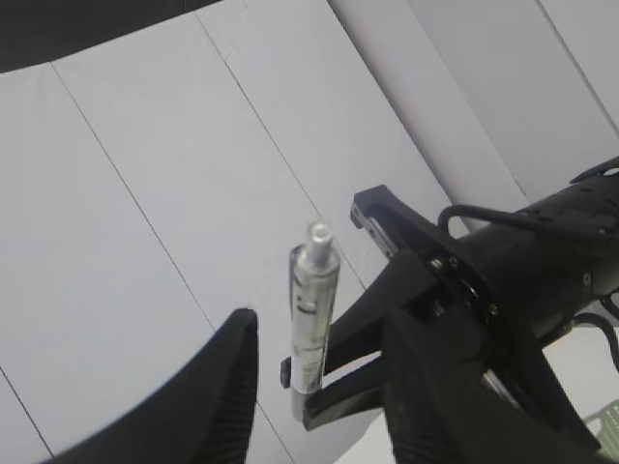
The segment joining the pen at (311, 313) and the spot at pixel (112, 256) has a length of 101.7 cm.
From the viewpoint of this photo, the pen at (311, 313) is 12.2 cm away.
In this image, the depth of the spot at pixel (81, 160) is roughly 105.0 cm.
Of the spot at pixel (112, 256) and the spot at pixel (541, 388), the one in front from the camera's view is the spot at pixel (541, 388).
Relative to the camera, the spot at pixel (266, 400) sits at a depth of 114.8 cm.
Along the camera's viewing axis, the spot at pixel (170, 375) is 105.1 cm out.
The spot at pixel (266, 400) and the spot at pixel (81, 160) sit about 69.7 cm from each other.
The distance from the camera to the spot at pixel (520, 189) is 117.3 cm.
